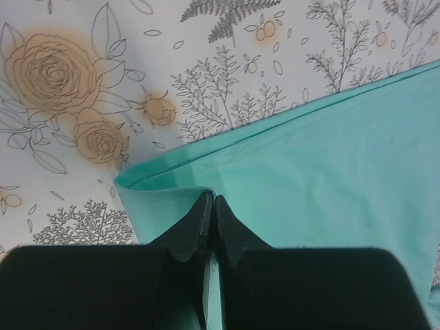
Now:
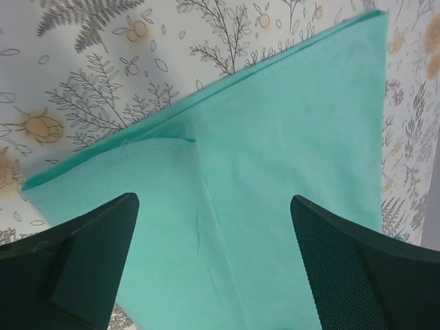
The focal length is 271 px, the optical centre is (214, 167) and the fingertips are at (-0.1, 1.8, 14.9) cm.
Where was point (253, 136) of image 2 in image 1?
[336, 155]
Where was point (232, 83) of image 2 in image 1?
[332, 103]
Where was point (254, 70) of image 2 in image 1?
[355, 93]
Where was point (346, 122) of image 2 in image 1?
[425, 157]
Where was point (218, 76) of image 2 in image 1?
[324, 88]
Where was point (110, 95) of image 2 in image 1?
[225, 89]
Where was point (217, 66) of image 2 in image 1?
[326, 77]
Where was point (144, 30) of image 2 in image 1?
[272, 31]
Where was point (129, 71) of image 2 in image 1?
[248, 68]
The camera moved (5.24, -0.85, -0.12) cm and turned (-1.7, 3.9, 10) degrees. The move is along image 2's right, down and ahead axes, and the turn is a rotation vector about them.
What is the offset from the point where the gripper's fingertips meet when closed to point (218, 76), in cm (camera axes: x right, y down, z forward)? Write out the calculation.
Match in image 1: (324, 88)
Lens distortion: small
Corrected for the turn = (324, 88) rotated by (1.7, -3.9, -10) degrees = (288, 65)
Shift in x = 288 - 218 = 70 px
Pixels from centre = 288 - 214 = 74 px
Depth = (focal length * move right - pixels from centre * move ahead) / shift = (271 * 5.24 - 74 * (-0.12)) / 70 = (1420.04 - (-8.88)) / 70 = 1428.92 / 70 = 20.4 cm
Right of the camera = (x - centre x) * depth / focal length = (218 - 214) * 20.4 / 271 = 0.3 cm
Down from the camera = (y - centre y) * depth / focal length = (76 - 167) * 20.4 / 271 = -6.9 cm
Offset = (right, down, depth) - fingertips = (0.3, -6.9, 20.4) - (-0.1, 1.8, 14.9) = (0.4, -8.7, 5.5) cm
Would closing now pinch that exact spot? no
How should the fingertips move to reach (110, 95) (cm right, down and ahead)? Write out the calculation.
Match in image 1: (225, 89)
Lens distortion: small
Corrected for the turn = (225, 89) rotated by (1.7, -3.9, -10) degrees = (192, 81)
Shift in x = 192 - 110 = 82 px
Pixels from centre = 192 - 214 = -22 px
Depth = (focal length * move right - pixels from centre * move ahead) / shift = (271 * 5.24 - (-22) * (-0.12)) / 82 = (1420.04 - 2.64) / 82 = 1417.4 / 82 = 17.3 cm
Right of the camera = (x - centre x) * depth / focal length = (110 - 214) * 17.3 / 271 = -6.6 cm
Down from the camera = (y - centre y) * depth / focal length = (95 - 167) * 17.3 / 271 = -4.6 cm
Offset = (right, down, depth) - fingertips = (-6.6, -4.6, 17.3) - (-0.1, 1.8, 14.9) = (-6.5, -6.4, 2.4) cm
Would closing now pinch that exact spot? no
